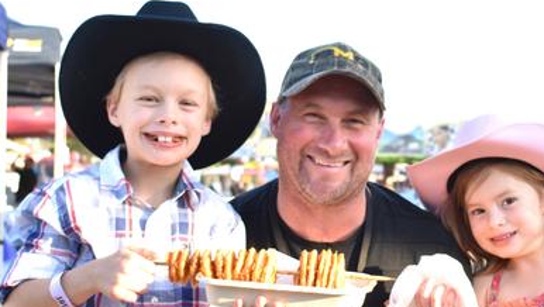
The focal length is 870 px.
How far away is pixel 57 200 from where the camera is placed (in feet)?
8.41

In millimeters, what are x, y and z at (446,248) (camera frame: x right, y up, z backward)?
(602, -329, -2975)

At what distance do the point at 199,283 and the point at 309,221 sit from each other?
71cm

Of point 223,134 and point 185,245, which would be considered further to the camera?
point 223,134

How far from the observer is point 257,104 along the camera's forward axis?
10.1 feet

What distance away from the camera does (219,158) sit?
323 cm

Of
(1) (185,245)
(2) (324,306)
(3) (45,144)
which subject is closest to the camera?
(2) (324,306)

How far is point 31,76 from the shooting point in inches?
451

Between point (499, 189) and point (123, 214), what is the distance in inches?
47.7

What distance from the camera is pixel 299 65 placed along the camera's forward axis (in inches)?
117

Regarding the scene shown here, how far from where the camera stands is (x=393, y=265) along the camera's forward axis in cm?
292

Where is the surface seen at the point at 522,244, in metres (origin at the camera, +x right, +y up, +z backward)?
(0.82, -0.30, -2.80)

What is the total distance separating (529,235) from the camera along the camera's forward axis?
111 inches

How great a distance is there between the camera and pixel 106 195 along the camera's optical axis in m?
2.61

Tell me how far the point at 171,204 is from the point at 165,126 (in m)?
0.26

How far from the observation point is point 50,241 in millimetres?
2530

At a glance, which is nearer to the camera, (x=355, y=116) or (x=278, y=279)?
(x=278, y=279)

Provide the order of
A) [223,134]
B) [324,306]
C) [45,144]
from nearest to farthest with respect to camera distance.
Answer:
[324,306] < [223,134] < [45,144]

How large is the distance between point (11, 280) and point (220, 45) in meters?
0.96

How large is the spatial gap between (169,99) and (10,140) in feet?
86.5

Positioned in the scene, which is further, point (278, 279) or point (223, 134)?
point (223, 134)

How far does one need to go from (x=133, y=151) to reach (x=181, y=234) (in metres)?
0.29

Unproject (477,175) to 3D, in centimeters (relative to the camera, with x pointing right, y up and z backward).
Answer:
(70, -7, -294)
